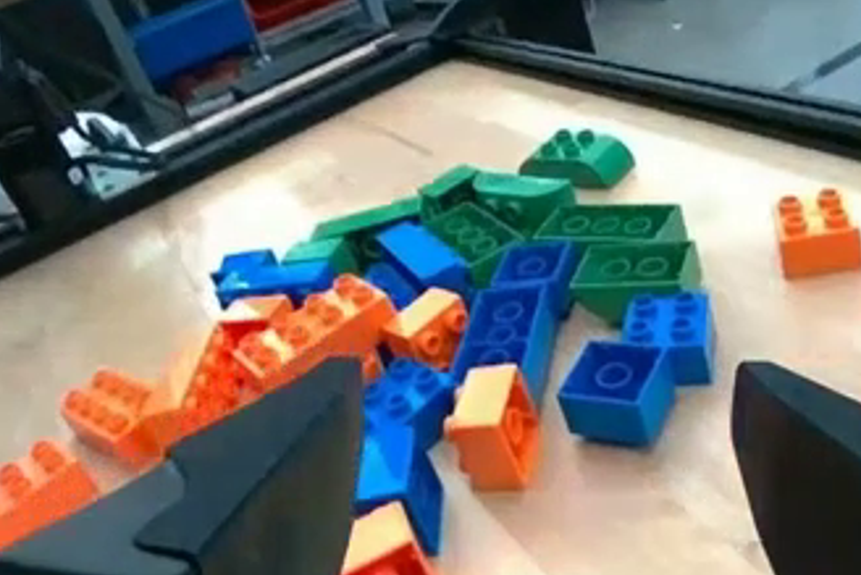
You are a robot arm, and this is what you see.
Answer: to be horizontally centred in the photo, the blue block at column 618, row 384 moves left.
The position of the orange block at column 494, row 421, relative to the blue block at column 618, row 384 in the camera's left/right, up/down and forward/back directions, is 4 cm to the left, 1 cm down and 1 cm back.
